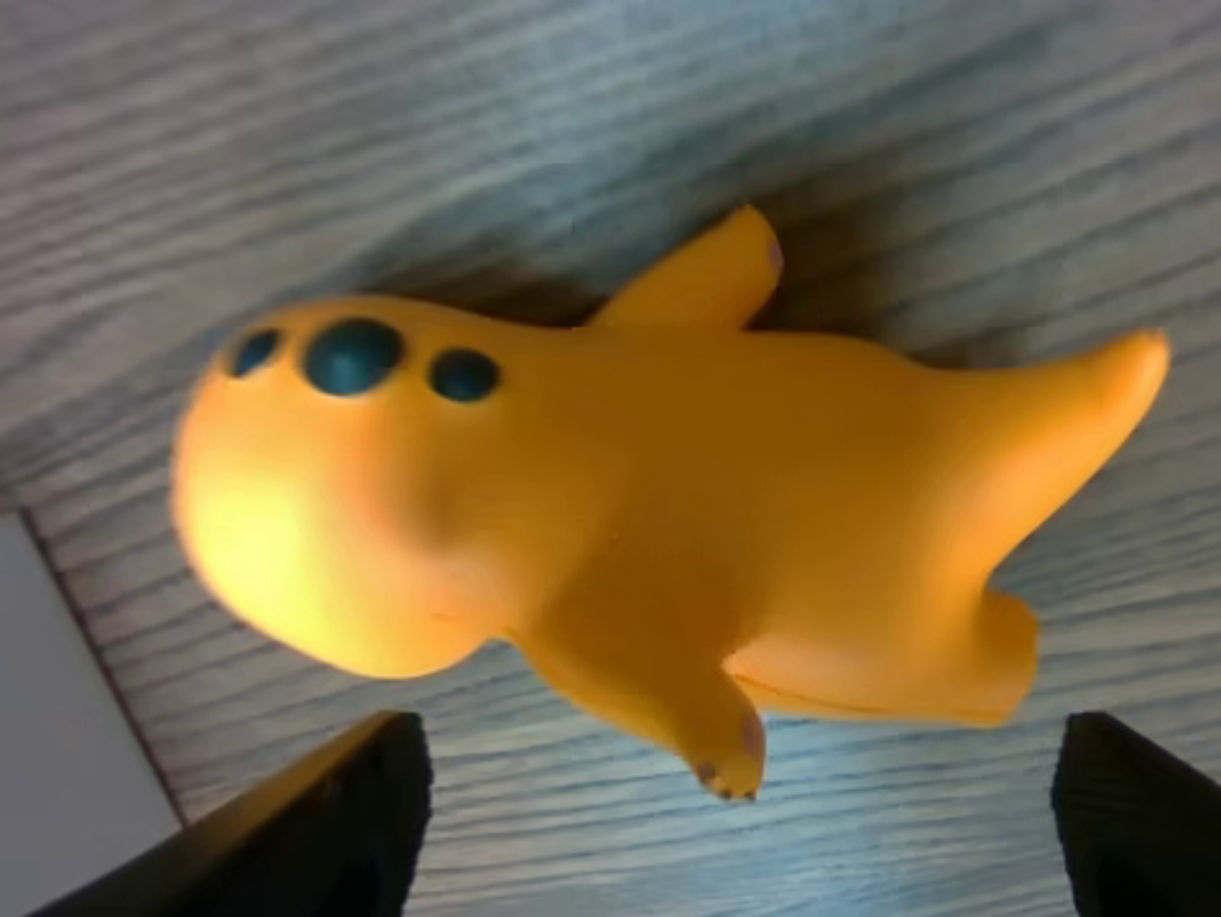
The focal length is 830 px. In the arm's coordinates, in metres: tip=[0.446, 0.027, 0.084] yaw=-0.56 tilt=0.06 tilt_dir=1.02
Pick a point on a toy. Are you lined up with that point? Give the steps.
Toy: pixel (711, 507)
Spot straight below the gripper: (726, 749)
Gap right in the picture ≈ -0.003 m
Gap up in the picture ≈ 0.020 m
Picture right, in the arm's axes = (cos(yaw), sin(yaw)) = (cos(-0.56), sin(-0.56)) = (0.847, -0.531)
Picture up, in the arm's axes = (-sin(yaw), cos(yaw)) = (0.531, 0.847)
Move = gap right * picture right + gap up * picture up = -0.003 * (0.847, -0.531) + 0.020 * (0.531, 0.847) = (0.008, 0.019) m
Target = tip + move = (0.446, 0.027) + (0.008, 0.019) = (0.454, 0.046) m
Distance to move = sqrt(0.008^2 + 0.019^2) = 0.021 m
Lined up (within 0.02 m)? 0.021 >= 0.02, so no
